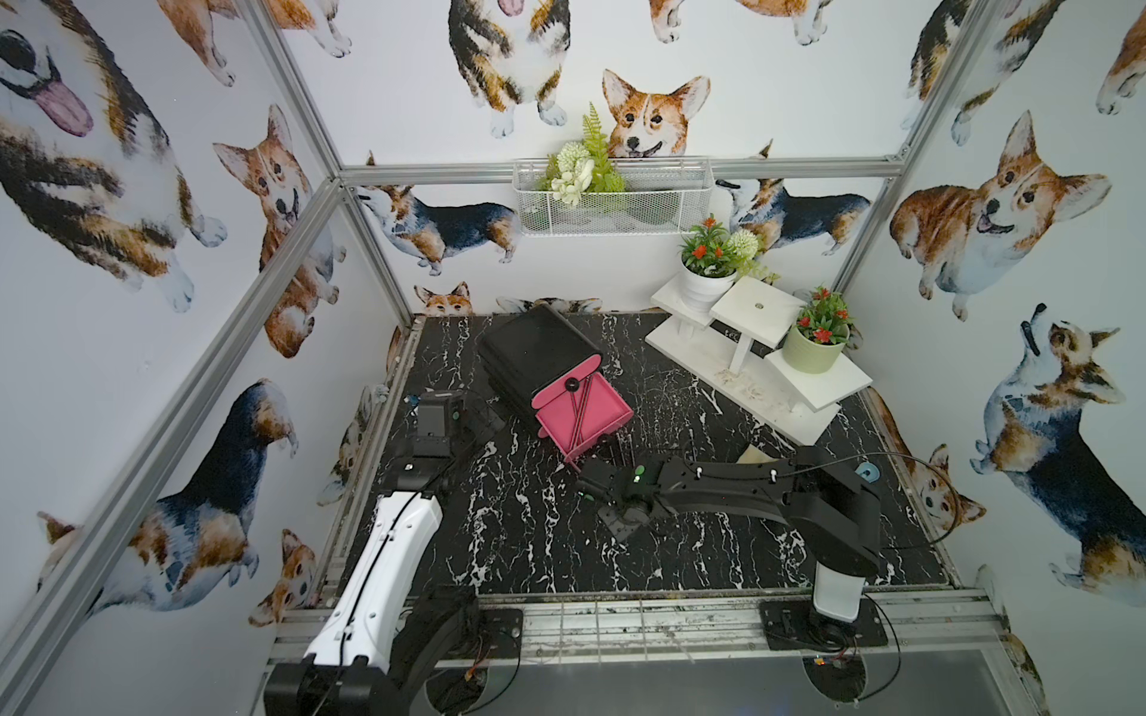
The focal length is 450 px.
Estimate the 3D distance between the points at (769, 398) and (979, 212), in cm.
51.8
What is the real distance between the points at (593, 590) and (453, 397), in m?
0.444
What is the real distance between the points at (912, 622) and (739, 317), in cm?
61.5
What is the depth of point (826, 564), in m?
0.498
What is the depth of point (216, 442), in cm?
63.5
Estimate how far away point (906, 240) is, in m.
0.985
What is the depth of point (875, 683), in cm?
71.4
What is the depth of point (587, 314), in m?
1.256
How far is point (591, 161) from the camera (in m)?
0.797
